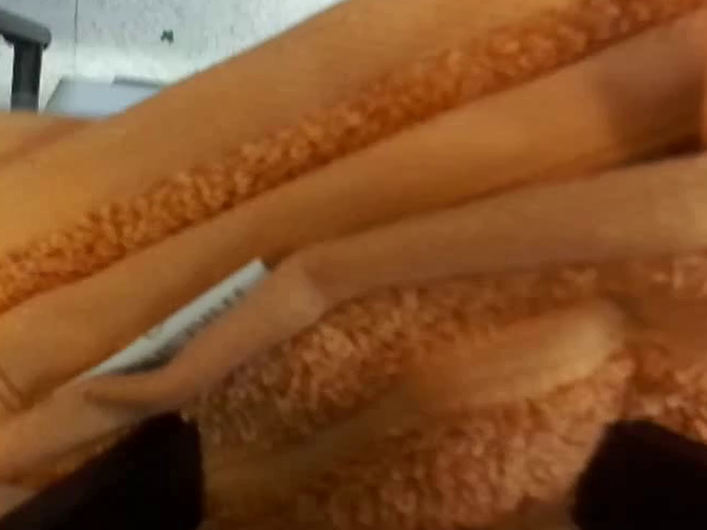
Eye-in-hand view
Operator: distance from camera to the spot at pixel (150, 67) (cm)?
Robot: Looks like 67.5 cm.
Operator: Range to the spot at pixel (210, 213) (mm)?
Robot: Close to 125 mm.
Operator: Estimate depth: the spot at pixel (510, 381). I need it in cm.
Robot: Its depth is about 12.5 cm.
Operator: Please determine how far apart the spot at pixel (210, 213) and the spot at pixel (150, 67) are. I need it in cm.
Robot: Around 59.4 cm, point to point.
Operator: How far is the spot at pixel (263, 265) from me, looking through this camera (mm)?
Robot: It's about 124 mm away.
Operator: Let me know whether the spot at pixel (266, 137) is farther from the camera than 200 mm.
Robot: no
